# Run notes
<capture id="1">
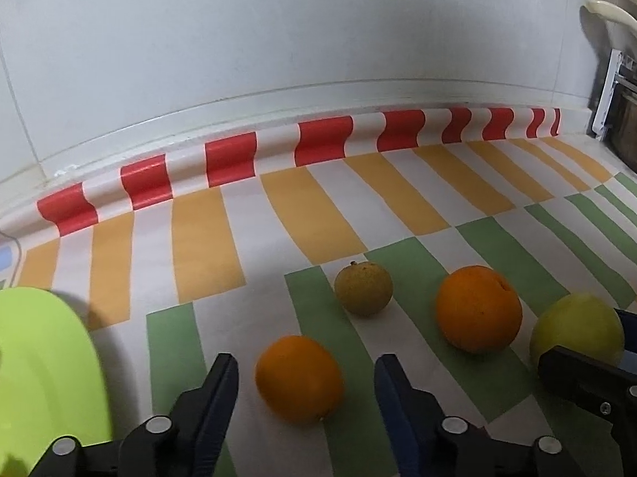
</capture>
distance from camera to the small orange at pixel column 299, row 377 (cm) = 11.6
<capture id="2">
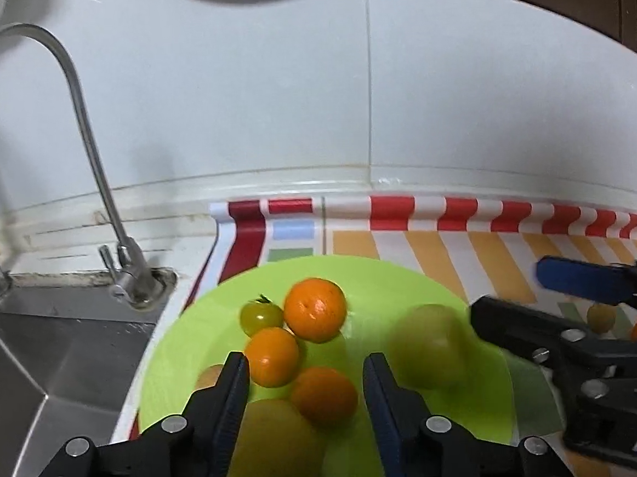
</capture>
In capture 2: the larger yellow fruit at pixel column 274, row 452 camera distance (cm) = 12.4
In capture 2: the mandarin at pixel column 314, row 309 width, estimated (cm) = 4.1
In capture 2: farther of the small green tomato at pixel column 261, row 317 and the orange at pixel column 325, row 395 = small green tomato
